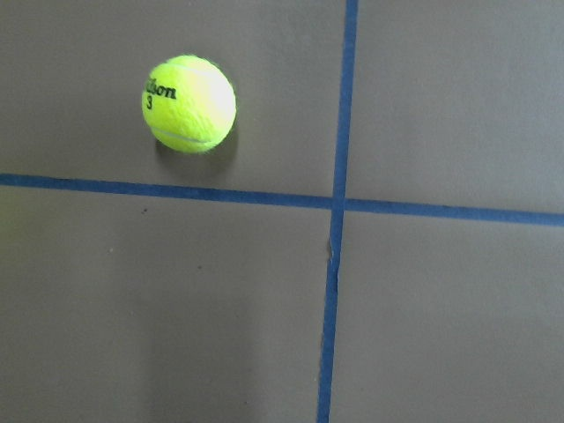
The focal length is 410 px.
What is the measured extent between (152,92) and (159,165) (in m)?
0.073

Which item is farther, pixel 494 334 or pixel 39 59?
pixel 39 59

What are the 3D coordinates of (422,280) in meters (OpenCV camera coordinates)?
(0.114, 0.058, 0.334)

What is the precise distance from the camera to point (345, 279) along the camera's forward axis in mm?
336

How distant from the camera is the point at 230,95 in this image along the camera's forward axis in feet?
0.986

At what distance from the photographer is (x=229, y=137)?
34.6 cm

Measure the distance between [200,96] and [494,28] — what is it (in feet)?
0.844

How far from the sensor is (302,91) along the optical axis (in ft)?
1.139

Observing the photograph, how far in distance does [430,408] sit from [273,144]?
0.821ft

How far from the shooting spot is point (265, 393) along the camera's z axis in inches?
13.06

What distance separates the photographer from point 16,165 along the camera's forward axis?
0.353 m

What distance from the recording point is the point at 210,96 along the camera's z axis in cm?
28.7

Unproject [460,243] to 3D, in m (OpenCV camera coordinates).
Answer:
(0.146, 0.028, 0.335)

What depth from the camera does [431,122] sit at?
34.2 centimetres

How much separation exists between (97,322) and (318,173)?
0.223 metres

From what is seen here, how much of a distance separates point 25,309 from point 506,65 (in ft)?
1.493

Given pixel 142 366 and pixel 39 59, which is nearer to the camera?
pixel 142 366

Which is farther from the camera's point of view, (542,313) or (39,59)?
(39,59)

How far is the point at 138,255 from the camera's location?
343 millimetres

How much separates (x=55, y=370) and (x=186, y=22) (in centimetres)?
31.7

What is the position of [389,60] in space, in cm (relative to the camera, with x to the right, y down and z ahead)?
(9.1, -12.8, 34.7)
